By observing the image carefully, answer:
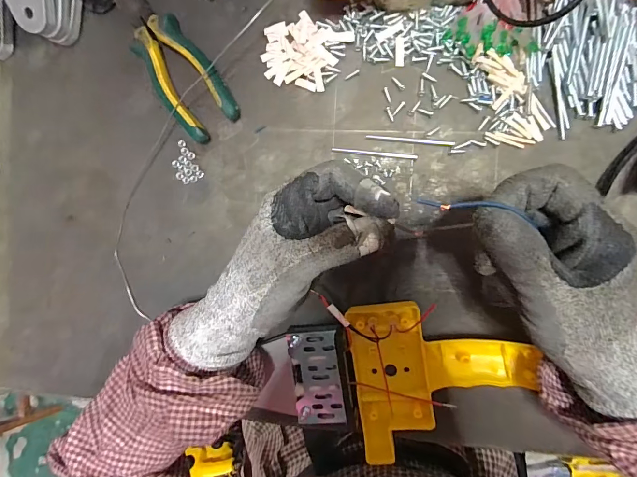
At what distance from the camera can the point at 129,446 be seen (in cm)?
27.2

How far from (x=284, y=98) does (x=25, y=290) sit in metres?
0.311

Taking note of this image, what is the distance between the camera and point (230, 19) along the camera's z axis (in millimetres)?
321

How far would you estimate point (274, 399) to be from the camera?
30.3 centimetres

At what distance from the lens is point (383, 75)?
0.301 metres

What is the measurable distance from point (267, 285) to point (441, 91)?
21.7cm

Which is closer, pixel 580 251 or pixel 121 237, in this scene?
pixel 580 251

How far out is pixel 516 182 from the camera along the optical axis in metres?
0.181

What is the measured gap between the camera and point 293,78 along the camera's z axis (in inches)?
12.15

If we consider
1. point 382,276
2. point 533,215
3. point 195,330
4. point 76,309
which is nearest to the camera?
point 533,215

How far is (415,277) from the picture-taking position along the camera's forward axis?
30.7 centimetres

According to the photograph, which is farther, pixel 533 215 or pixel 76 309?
pixel 76 309

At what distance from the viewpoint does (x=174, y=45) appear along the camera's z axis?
30.2cm

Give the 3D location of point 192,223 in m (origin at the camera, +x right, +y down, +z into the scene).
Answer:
(-0.116, -0.014, 0.330)

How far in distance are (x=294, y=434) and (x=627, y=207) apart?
456 mm

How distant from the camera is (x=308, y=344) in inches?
11.61

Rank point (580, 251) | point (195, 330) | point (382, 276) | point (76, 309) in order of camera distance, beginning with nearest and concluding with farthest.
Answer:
point (580, 251)
point (195, 330)
point (382, 276)
point (76, 309)

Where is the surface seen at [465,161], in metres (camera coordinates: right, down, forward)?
(0.122, -0.064, 0.298)

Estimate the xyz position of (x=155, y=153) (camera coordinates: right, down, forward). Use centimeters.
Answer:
(-15.0, -7.8, 33.0)

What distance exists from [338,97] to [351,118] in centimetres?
2.2

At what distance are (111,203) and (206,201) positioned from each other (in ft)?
0.296

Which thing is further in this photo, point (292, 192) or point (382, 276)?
point (382, 276)

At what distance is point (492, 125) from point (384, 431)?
266mm
